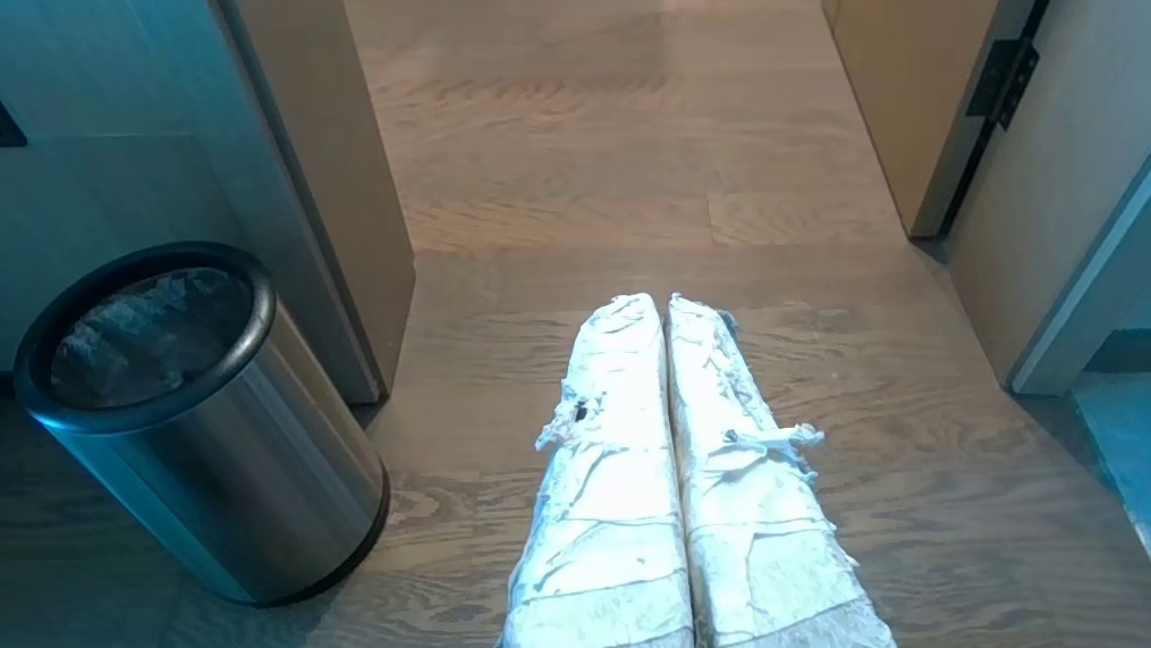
* **steel bin (x, y):** (x=220, y=486)
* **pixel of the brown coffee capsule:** Not in view.
* **trash bag (x, y):** (x=145, y=333)
